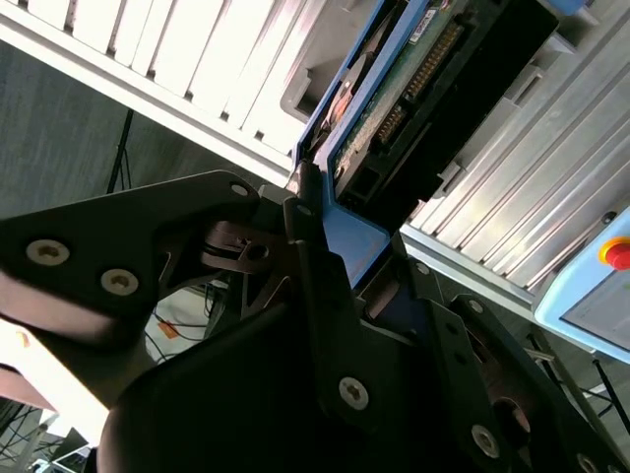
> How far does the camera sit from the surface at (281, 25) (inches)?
approx. 14.1 inches
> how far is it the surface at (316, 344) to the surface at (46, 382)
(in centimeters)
approx. 4.9 centimeters
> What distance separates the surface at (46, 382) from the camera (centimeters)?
approx. 6.9 centimeters
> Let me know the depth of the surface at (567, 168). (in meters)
approx. 0.428 meters
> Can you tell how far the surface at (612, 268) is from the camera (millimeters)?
approx. 446 millimeters
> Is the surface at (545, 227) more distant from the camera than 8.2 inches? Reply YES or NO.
YES
